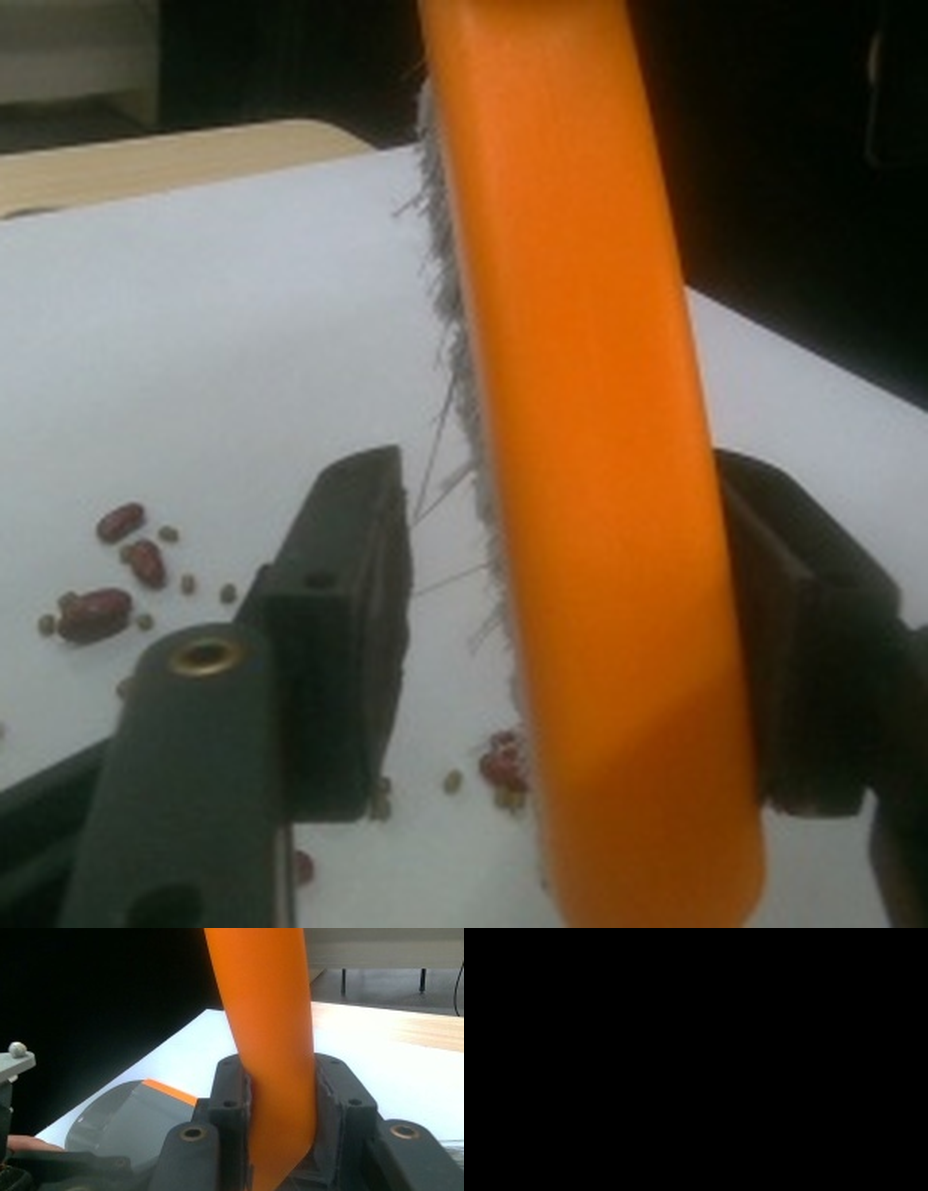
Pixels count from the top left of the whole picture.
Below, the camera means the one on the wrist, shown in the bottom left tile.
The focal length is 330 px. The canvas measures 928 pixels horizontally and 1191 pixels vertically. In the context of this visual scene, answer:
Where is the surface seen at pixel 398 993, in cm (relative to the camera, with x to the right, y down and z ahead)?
(88.9, -35.2, 169.2)

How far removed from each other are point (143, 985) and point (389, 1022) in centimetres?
80.2

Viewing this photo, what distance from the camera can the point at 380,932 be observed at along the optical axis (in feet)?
4.354

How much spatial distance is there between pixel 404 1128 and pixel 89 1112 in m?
0.426

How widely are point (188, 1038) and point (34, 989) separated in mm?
489

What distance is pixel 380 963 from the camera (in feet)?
4.601

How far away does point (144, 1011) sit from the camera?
3.452ft

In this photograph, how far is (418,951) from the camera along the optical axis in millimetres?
1280

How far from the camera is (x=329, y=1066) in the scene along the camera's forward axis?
95 millimetres

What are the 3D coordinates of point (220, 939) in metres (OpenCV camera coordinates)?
(-0.003, -0.027, 0.073)

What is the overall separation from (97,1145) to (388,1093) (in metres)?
0.336

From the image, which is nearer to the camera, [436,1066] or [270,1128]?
[270,1128]

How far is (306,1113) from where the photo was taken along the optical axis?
0.091 metres

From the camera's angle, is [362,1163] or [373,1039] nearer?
[362,1163]

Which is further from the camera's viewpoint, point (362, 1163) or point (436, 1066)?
point (436, 1066)

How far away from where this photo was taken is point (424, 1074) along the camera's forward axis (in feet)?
1.089

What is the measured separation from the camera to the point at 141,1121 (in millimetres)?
417

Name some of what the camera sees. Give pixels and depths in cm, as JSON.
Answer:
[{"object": "orange handle", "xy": [266, 1008], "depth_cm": 7.6}]
